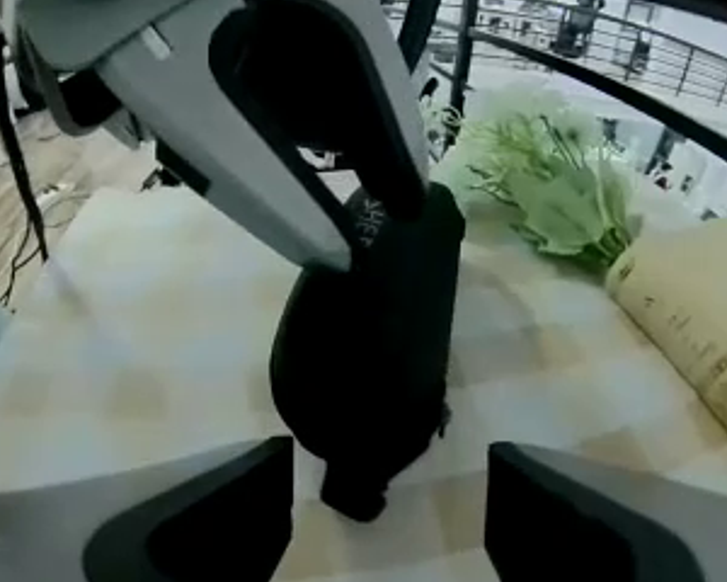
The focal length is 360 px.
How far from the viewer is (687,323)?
0.15 meters

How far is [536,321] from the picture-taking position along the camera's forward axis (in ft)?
0.66

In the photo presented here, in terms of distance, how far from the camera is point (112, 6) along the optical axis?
69mm

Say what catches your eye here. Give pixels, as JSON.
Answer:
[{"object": "case", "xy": [374, 345]}]

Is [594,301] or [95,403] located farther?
[594,301]

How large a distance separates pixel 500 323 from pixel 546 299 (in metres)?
0.04

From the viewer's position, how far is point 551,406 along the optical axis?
0.16 meters

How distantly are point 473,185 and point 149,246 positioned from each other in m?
0.24

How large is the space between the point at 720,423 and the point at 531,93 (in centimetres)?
24.1

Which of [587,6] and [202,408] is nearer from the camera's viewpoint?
[202,408]

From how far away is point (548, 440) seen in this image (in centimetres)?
14.9

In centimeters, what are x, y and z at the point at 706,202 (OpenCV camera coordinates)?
(455.4, -112.8, 362.3)

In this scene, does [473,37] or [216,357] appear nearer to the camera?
[216,357]

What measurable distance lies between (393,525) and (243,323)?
0.13 metres

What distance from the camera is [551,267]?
0.23m

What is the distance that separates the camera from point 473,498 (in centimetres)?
13.4

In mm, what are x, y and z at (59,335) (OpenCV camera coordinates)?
(-182, 29, 188)

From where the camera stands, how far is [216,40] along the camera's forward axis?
90 millimetres
